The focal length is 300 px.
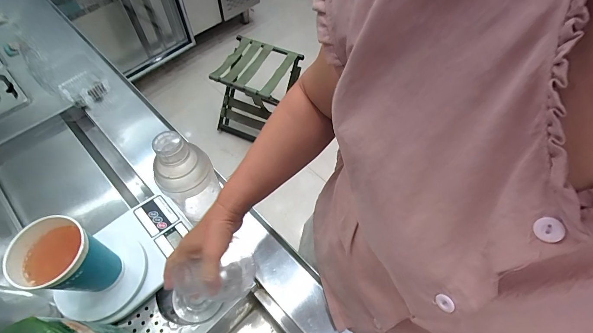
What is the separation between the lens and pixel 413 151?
19.4 cm

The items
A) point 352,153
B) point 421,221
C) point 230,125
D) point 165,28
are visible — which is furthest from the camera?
point 165,28

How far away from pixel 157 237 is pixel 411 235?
0.46 meters

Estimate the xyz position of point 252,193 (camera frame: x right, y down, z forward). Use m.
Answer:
(-0.059, 0.036, 0.403)

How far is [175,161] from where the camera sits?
423 mm

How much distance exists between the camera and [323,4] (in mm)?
218

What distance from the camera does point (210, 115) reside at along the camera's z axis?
5.424ft

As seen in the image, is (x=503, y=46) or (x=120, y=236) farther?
(x=120, y=236)

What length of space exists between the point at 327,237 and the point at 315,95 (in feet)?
0.64

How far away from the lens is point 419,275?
20.9cm

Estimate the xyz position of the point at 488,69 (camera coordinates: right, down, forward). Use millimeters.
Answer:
(104, -52, 160)

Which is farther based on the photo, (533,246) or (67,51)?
(67,51)

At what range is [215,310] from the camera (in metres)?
0.48

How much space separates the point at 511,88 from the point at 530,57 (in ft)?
0.05

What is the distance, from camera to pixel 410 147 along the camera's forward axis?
19.5cm

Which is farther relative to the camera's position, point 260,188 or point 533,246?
point 260,188

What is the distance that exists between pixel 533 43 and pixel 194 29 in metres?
1.83

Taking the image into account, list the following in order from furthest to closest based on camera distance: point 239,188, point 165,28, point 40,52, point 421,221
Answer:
point 165,28, point 40,52, point 239,188, point 421,221

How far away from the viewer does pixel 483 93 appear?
0.541 ft

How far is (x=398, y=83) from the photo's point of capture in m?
0.19

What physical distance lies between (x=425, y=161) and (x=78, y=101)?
2.532ft

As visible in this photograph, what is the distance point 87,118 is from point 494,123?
84.9 cm

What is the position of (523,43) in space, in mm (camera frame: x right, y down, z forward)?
(112, -61, 147)
